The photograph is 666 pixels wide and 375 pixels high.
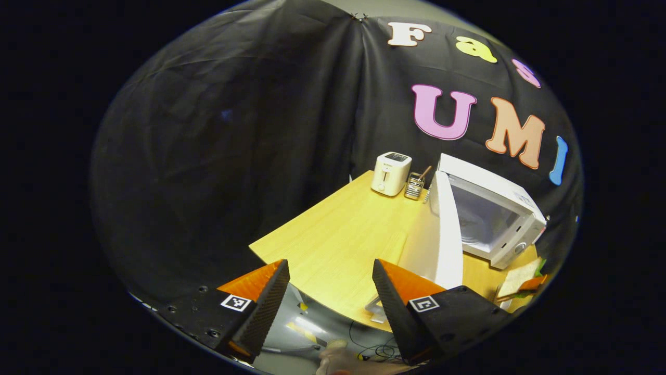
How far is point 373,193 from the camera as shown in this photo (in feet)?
2.308

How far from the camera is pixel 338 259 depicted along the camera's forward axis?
1.252 ft

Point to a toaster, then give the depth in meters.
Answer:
[392,173], 0.623 meters

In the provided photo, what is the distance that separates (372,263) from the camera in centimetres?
37.7

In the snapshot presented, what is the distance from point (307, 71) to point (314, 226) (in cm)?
66.3

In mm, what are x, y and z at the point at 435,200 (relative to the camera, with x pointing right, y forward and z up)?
(183, 258, -21)

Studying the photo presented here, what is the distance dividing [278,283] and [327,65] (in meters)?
0.840

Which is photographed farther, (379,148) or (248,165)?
(379,148)

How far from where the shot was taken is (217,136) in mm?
377

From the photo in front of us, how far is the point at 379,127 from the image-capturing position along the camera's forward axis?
2.688 ft

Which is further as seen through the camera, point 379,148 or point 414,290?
point 379,148

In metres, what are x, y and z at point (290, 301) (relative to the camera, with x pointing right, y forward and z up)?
(-0.260, 0.758, -0.748)

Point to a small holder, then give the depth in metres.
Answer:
(415, 186), 0.672 metres

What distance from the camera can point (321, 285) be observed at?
30.8 cm

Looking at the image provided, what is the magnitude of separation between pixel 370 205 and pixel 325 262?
320mm

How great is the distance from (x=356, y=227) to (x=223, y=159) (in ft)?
1.570

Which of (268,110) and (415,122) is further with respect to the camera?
(415,122)

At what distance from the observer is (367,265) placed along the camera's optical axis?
368 millimetres

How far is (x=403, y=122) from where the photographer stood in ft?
2.413
